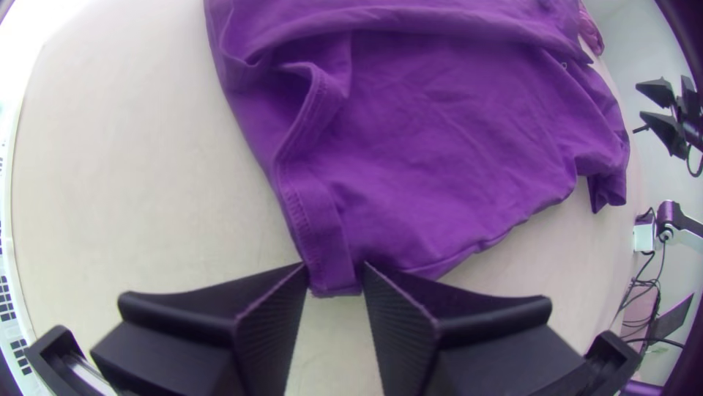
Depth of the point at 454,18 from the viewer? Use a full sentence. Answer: The range from the camera to the point at 454,18 is 5.7 inches.
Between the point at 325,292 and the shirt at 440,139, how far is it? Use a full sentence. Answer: A straight line from the shirt at 440,139 to the point at 325,292 would be 4.6 inches long.
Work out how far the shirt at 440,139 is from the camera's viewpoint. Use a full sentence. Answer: The distance between the lens and the shirt at 440,139 is 5.9 inches.
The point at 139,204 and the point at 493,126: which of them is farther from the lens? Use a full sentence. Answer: Of the pair the point at 139,204 and the point at 493,126, the one farther out is the point at 493,126.
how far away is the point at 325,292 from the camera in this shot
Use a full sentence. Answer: The estimated depth of the point at 325,292 from the camera is 4.4 inches.
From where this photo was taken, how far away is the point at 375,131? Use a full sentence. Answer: The camera is separated from the point at 375,131 by 5.6 inches.
